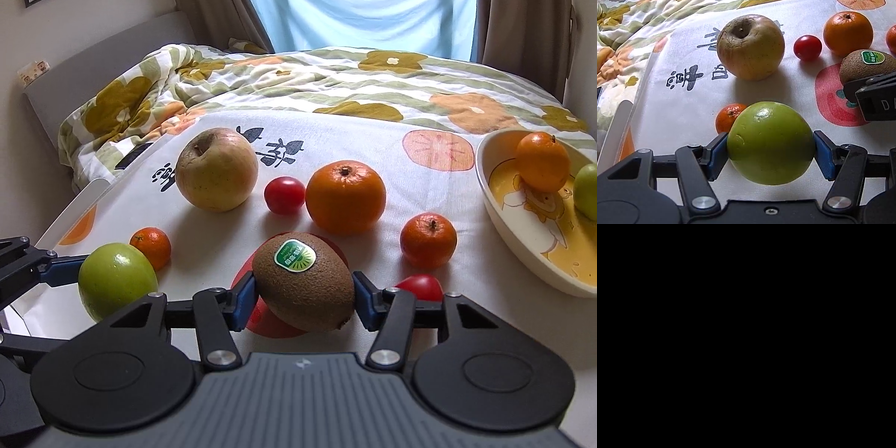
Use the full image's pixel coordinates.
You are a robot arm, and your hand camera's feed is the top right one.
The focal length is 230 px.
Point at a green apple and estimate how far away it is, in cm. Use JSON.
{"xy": [771, 142], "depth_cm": 12.1}
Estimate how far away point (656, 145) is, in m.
0.22
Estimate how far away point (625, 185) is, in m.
0.06
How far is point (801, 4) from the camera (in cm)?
36.6
